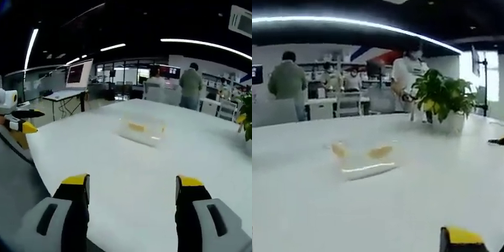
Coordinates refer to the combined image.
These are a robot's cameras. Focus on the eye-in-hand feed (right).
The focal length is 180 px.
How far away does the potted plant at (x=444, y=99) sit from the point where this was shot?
84.4 centimeters
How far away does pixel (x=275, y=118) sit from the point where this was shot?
128.2 centimeters
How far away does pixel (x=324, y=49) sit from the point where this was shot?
554.7 centimeters
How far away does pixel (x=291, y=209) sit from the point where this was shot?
28.0 centimeters
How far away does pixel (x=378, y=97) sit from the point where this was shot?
276.7 centimeters
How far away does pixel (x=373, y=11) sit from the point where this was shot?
373.8 centimeters
